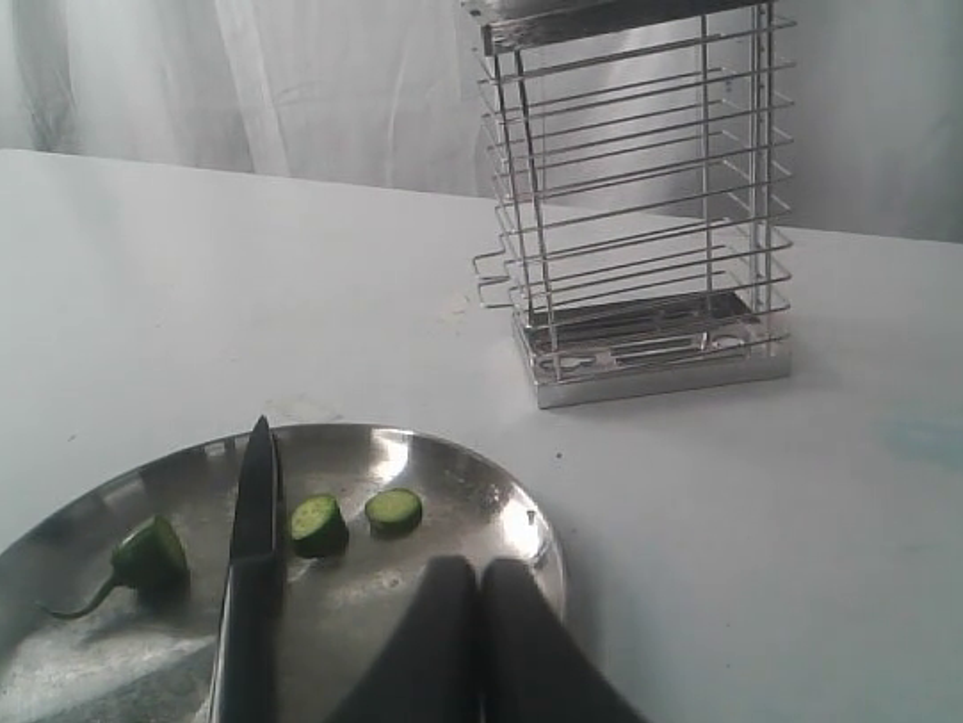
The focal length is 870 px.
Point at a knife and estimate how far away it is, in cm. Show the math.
Position in the image: (246, 606)
Edges: (220, 615), (279, 621)
Apparent size = sqrt((279 - 220)^2 + (621 - 615)^2) = 59 px
Actual size: about 2.3 cm
Depth = focal length * actual size / apparent size = 870 * 2.3 / 59 = 33.9 cm
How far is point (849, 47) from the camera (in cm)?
66.8
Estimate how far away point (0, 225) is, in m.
0.90
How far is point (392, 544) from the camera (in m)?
0.42
